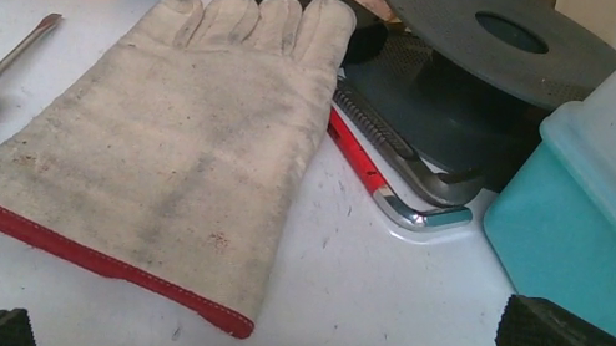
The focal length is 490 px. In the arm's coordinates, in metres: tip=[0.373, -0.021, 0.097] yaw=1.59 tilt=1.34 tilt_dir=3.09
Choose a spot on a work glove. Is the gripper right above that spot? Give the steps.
Work glove: pixel (158, 172)
Spot straight below the gripper: below the image
Offset right in the image ≈ -0.027 m
Offset up in the image ≈ 0.113 m
Image right, in the arm's axes = (cos(yaw), sin(yaw)) = (cos(1.59), sin(1.59)) = (-0.019, 1.000)
Image up, in the arm's axes = (-sin(yaw), cos(yaw)) = (-1.000, -0.019)
Move = offset right × image right + offset up × image up = -0.027 × (-0.019, 1.000) + 0.113 × (-1.000, -0.019) = (-0.112, -0.029) m
Target = tip + move = (0.373, -0.021) + (-0.112, -0.029) = (0.261, -0.050) m
Length of the move = √((-0.112)² + (-0.029)²) = 0.116 m
Lined up (within 0.02 m)? 0.116 ≥ 0.02, so no
